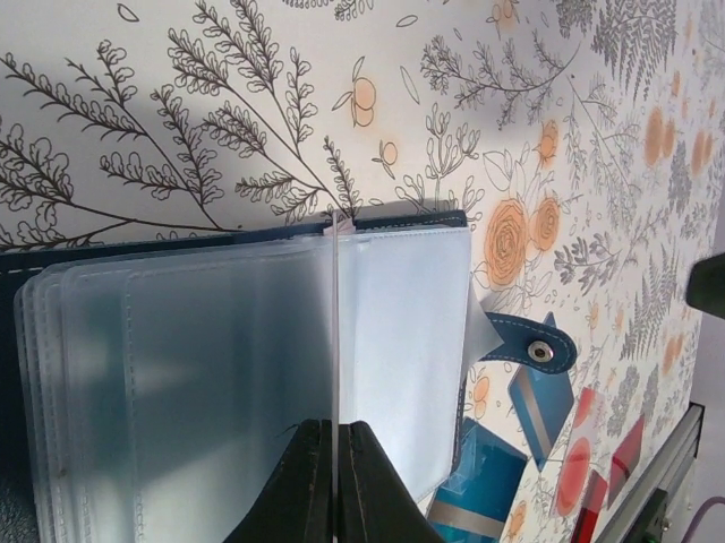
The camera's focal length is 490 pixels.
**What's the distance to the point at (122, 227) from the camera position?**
0.096 m

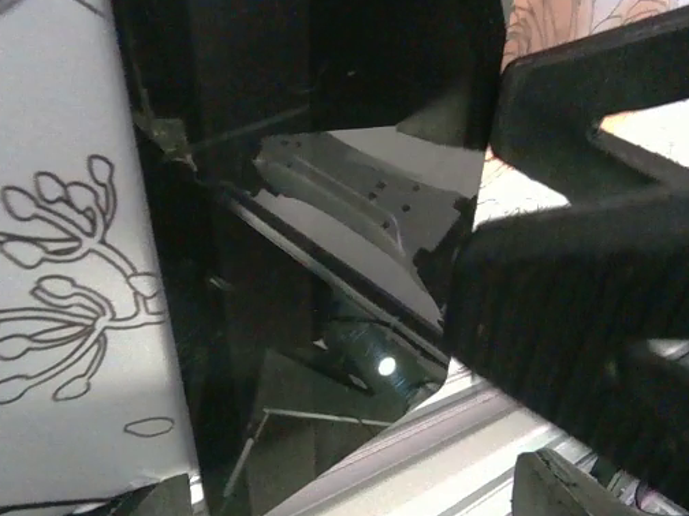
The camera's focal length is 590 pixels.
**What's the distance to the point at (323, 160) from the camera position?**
0.069 m

